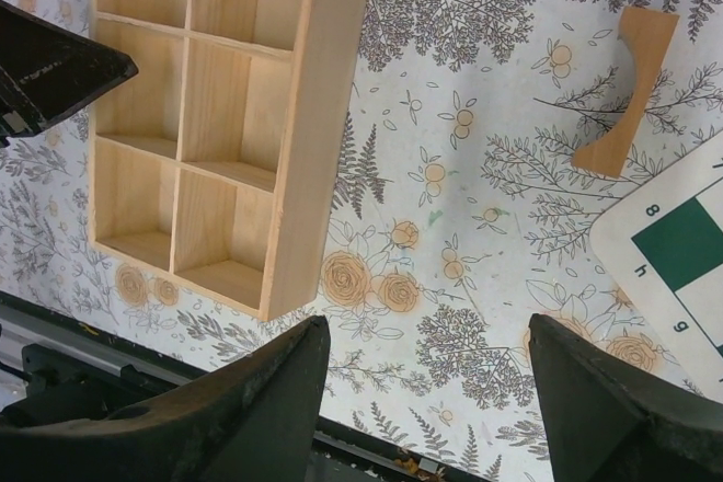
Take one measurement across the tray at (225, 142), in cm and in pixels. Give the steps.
Physical size: about 16.7 cm
Opposite edges: (89, 151), (337, 161)
Size in pixels = sqrt((337 - 89)^2 + (161 - 151)^2) = 248 px
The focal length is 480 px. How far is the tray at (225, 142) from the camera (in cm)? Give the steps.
Depth = focal length * physical size / size in pixels = 480 * 16.7 / 248 = 32.3 cm
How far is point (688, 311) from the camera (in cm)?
25.4
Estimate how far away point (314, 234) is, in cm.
31.7
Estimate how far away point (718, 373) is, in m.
0.256
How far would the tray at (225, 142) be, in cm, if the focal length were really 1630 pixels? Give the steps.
Depth = focal length * physical size / size in pixels = 1630 * 16.7 / 248 = 109.8 cm
